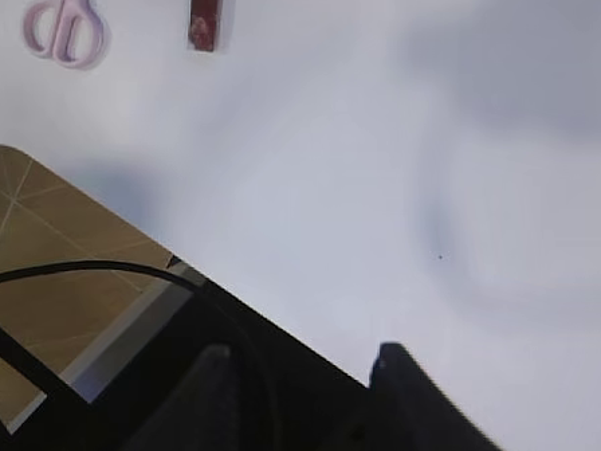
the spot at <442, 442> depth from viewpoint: 0.084 meters
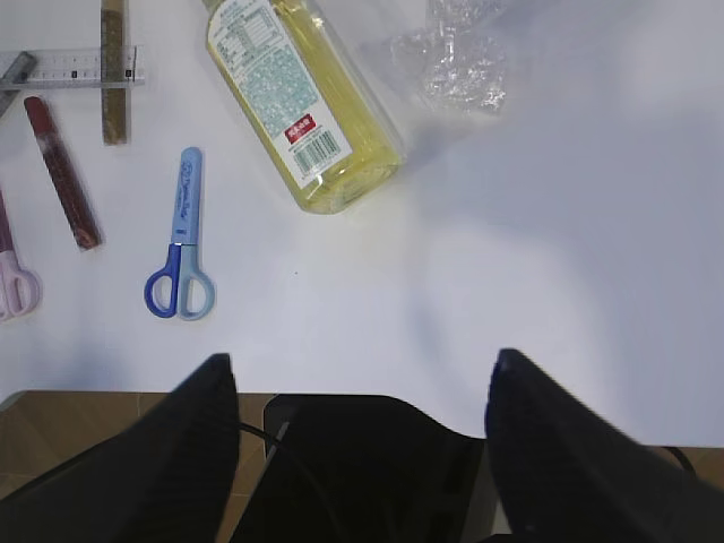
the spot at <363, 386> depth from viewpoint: 0.360 meters
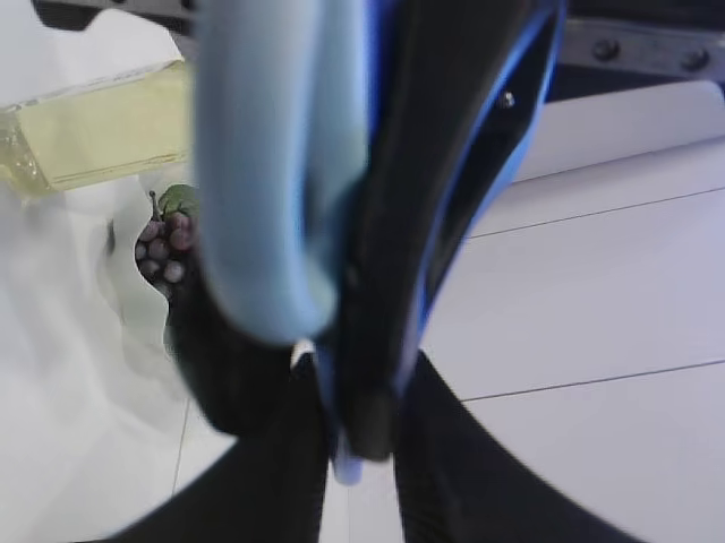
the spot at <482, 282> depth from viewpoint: 1.260 meters
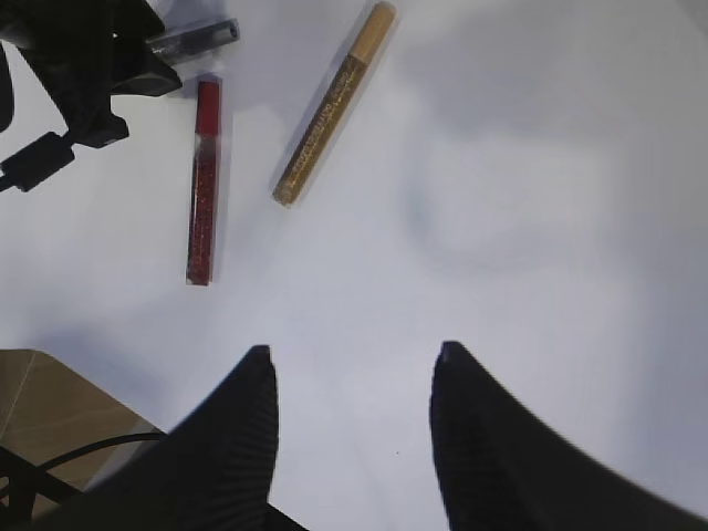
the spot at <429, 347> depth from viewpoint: 0.333 meters
